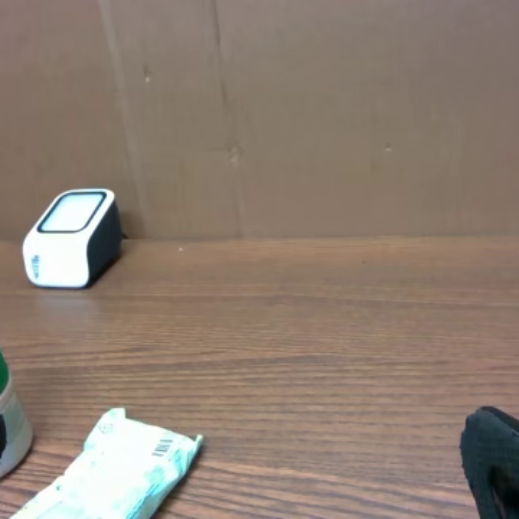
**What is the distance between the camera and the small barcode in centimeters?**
Depth: 30.8 centimeters.

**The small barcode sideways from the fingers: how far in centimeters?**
For the small barcode: 5.2 centimeters left.

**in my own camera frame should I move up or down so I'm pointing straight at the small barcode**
Down.

